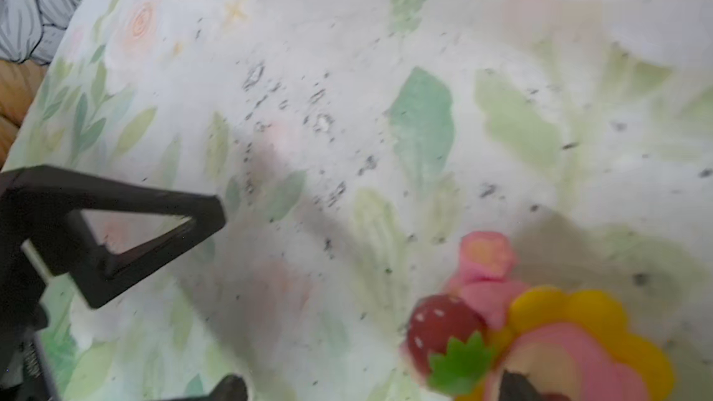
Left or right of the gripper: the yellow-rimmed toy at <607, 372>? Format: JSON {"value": "right"}
